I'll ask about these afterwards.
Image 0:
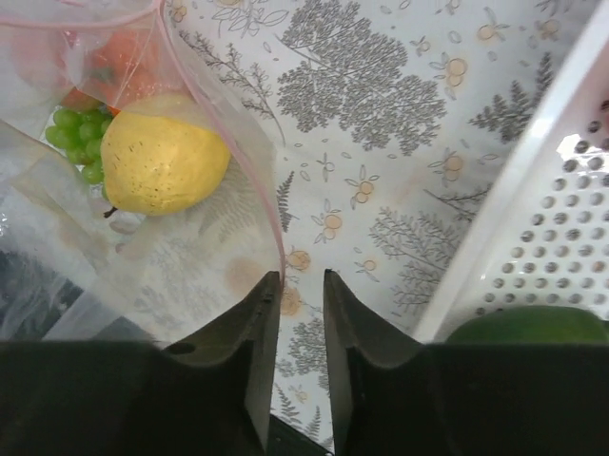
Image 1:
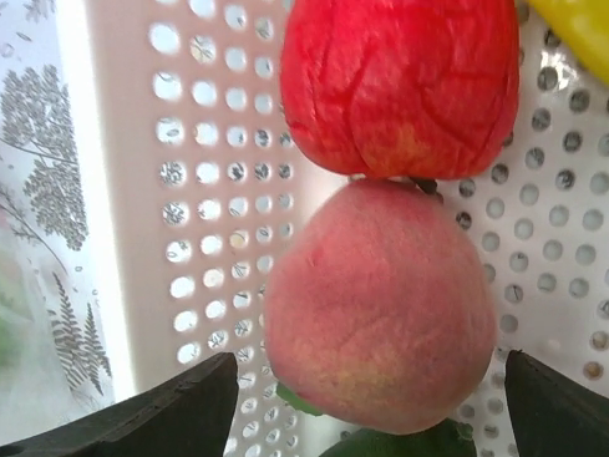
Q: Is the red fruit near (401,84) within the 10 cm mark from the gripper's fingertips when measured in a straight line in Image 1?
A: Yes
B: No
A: A
